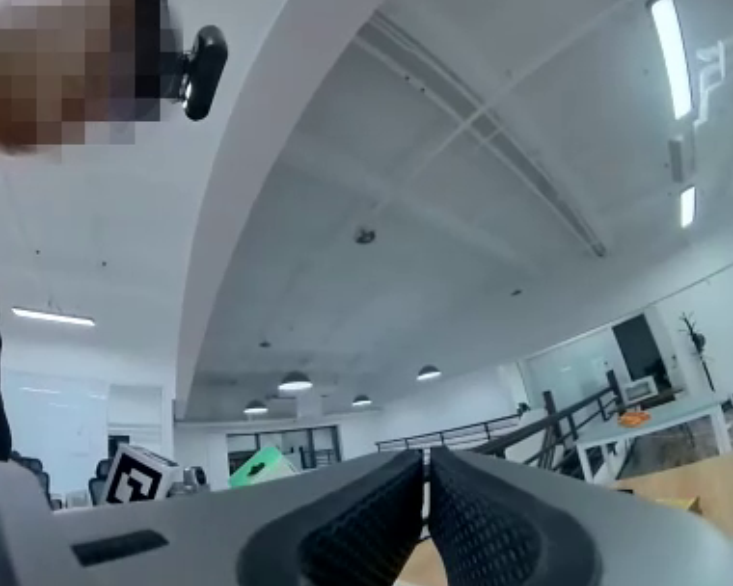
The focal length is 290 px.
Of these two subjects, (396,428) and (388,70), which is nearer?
(388,70)

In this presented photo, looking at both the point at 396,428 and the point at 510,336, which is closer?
the point at 510,336

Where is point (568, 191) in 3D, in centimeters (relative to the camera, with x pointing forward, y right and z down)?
(293.5, 241.1, -129.0)

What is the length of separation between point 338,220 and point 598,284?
16.153 feet

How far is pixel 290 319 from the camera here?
5371mm

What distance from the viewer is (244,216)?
1378 millimetres

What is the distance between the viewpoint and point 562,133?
2328 millimetres

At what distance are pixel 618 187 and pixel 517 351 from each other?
3896 mm

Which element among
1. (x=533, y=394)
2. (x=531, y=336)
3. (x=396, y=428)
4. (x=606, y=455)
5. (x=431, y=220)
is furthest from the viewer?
(x=396, y=428)

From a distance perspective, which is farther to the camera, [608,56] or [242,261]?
[242,261]

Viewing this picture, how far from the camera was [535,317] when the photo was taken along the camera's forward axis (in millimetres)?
5489

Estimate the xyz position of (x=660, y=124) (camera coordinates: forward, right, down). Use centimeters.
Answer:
(195.8, 312.1, -197.1)

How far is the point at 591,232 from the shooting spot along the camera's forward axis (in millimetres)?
3703

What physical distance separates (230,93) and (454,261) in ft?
11.869

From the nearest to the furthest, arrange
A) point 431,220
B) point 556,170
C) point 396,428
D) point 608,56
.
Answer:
1. point 608,56
2. point 556,170
3. point 431,220
4. point 396,428

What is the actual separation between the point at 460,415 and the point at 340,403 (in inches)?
127.98

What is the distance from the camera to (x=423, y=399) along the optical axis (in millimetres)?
7393

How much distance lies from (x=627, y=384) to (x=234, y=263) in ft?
17.720

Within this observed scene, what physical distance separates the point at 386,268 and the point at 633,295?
14.754 feet

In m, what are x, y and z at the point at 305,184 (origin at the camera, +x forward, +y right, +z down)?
(2.855, -0.621, -1.076)

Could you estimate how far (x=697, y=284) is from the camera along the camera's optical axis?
2.923 metres

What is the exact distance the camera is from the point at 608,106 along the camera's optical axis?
6.402 ft

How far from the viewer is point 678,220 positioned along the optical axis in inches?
128.36
